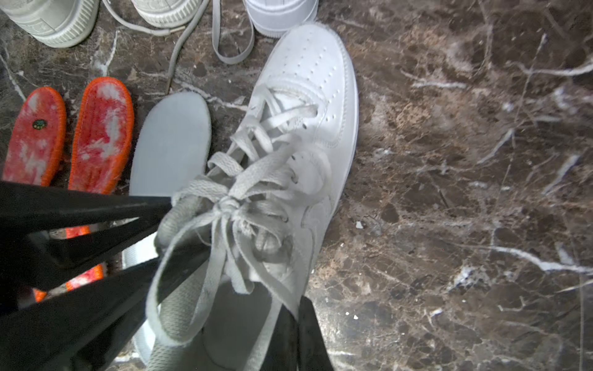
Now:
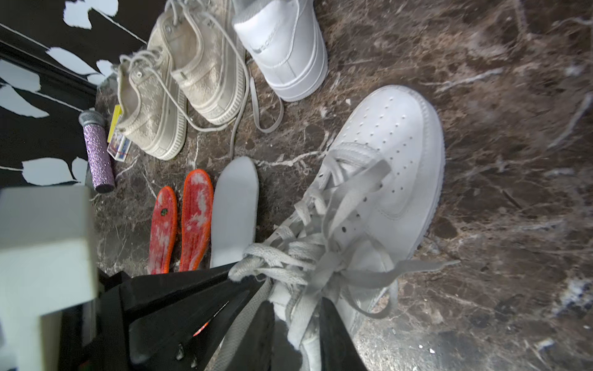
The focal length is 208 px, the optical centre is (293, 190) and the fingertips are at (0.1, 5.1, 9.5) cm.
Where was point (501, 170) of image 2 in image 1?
[443, 173]
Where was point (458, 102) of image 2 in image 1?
[426, 102]
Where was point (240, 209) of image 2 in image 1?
[181, 157]
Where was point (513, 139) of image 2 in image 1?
[457, 149]
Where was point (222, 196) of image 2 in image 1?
[156, 135]
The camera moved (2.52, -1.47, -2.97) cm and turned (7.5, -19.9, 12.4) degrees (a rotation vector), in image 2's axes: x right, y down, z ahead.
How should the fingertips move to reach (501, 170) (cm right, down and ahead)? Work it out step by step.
Same point in image 1: (443, 173)
Lens distortion: small
Corrected for the turn = (443, 173) rotated by (-7.5, 19.9, -12.4) degrees = (584, 144)
Parallax in x = 584 - 501 = 83 px
Pixels from centre = 584 - 293 = 291 px
Depth = (focal length * move right - pixels from centre * move ahead) / parallax = (208 * 2.52 - 291 * (-2.97)) / 83 = (524.16 - (-864.27)) / 83 = 1388.43 / 83 = 16.7 cm
Right of the camera = (x - centre x) * depth / focal length = (501 - 293) * 16.7 / 208 = 16.7 cm
Down from the camera = (y - centre y) * depth / focal length = (170 - 190) * 16.7 / 208 = -1.6 cm
Offset = (right, down, depth) - fingertips = (16.7, -1.6, 16.7) - (0.1, 5.1, 9.5) = (16.6, -6.7, 7.2) cm
Between the fingers? no
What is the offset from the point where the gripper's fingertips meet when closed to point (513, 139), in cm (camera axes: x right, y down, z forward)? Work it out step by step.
Same point in image 1: (457, 149)
Lens distortion: small
Corrected for the turn = (457, 149) rotated by (-7.5, 19.9, -12.4) degrees = (597, 107)
Parallax in x = 597 - 513 = 84 px
Pixels from centre = 597 - 293 = 304 px
Depth = (focal length * move right - pixels from centre * move ahead) / parallax = (208 * 2.52 - 304 * (-2.97)) / 84 = (524.16 - (-902.88)) / 84 = 1427.04 / 84 = 17.0 cm
Right of the camera ≈ 18.1 cm
Down from the camera ≈ -3.9 cm
Offset = (right, down, depth) - fingertips = (18.1, -3.9, 17.0) - (0.1, 5.1, 9.5) = (18.0, -9.0, 7.5) cm
Between the fingers? no
